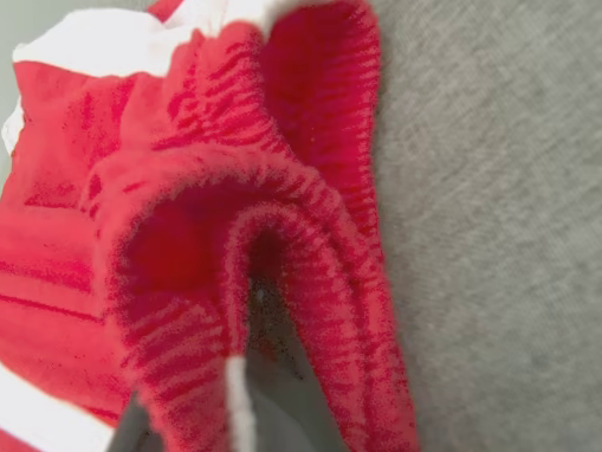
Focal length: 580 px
Relative to the camera, the spot at (428, 398) sits at a depth of 0.09 m.
The direct distance between the spot at (530, 443) and the spot at (505, 197) works out to 0.03 m.
In camera coordinates, the spot at (505, 197) has a depth of 0.09 m.
The distance between the lens and the spot at (440, 144) is 0.10 m.
The range from the camera to the spot at (550, 417) is 0.08 m.
